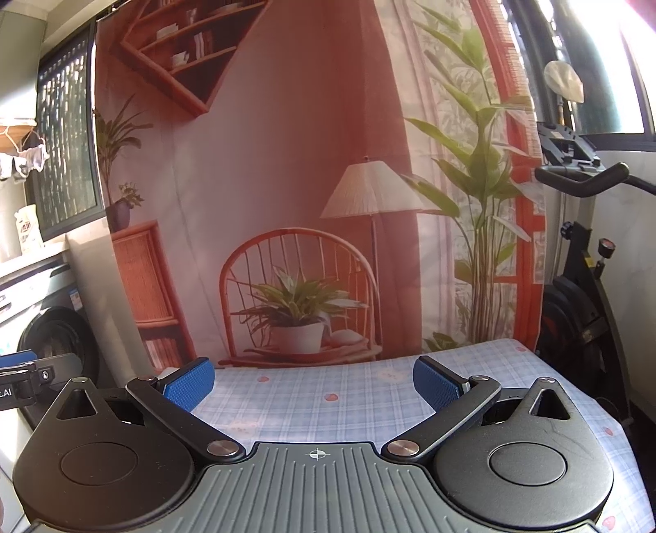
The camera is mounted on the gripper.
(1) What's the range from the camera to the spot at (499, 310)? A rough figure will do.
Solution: approximately 734 mm
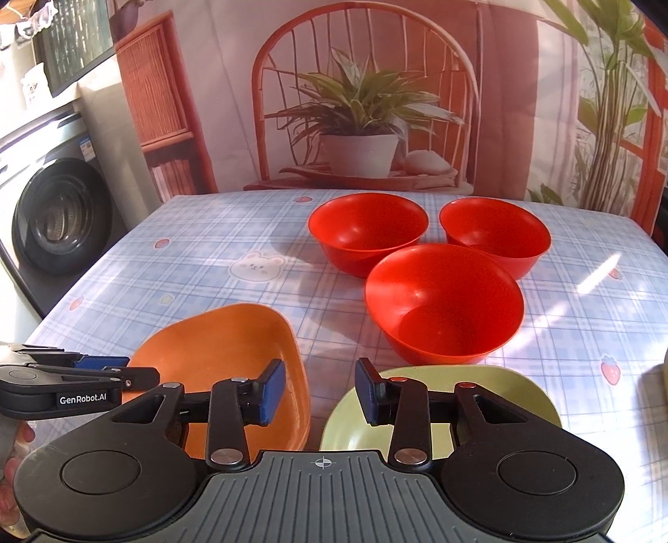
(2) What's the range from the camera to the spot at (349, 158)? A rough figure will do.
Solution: approximately 543 mm
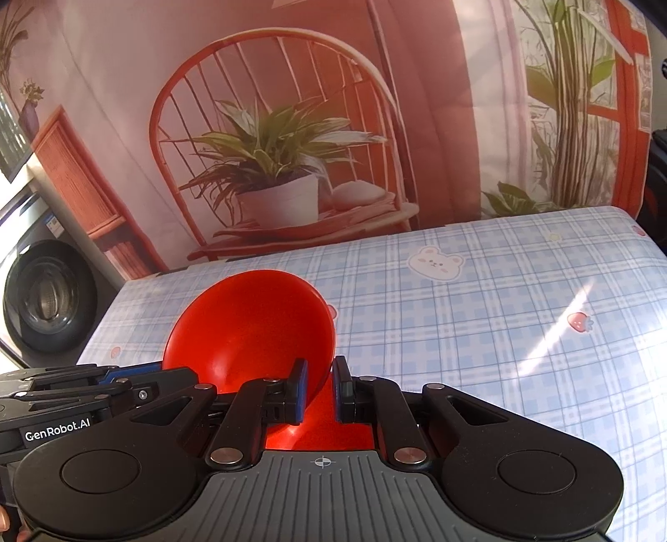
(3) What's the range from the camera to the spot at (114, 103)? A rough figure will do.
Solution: approximately 372 mm
